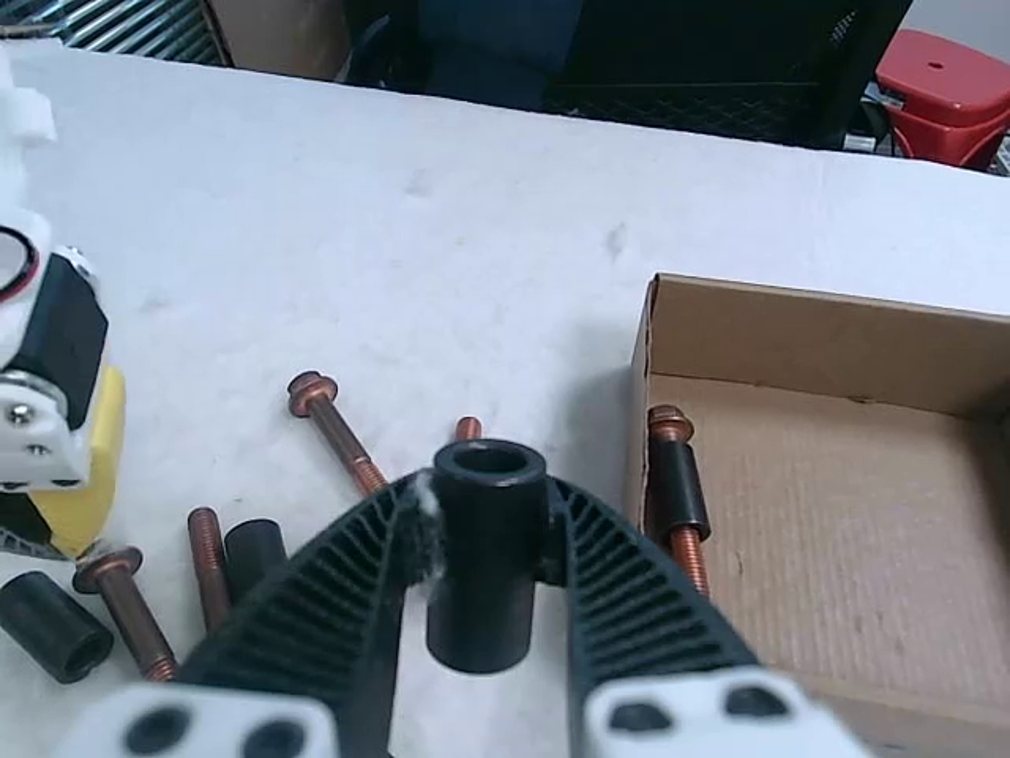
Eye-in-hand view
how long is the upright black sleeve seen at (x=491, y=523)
I'd say 41mm.
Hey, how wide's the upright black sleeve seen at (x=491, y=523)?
Approximately 17mm.
